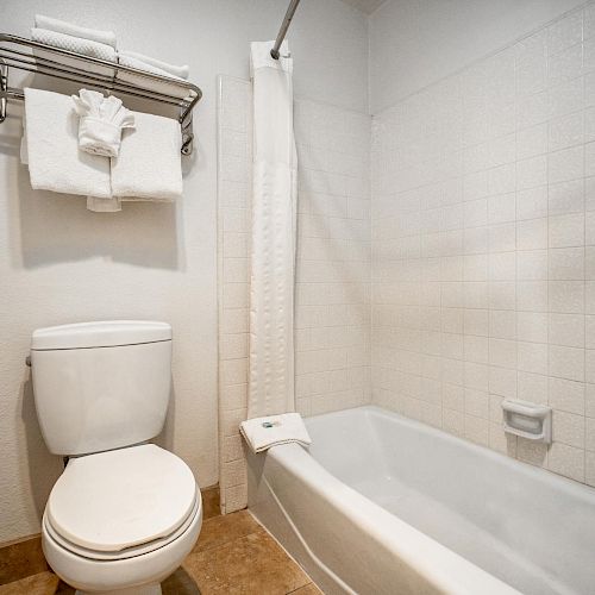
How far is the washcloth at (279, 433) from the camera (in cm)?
166.1
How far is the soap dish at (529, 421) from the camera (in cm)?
142.5
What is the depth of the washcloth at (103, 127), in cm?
132.5
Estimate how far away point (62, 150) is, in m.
1.29
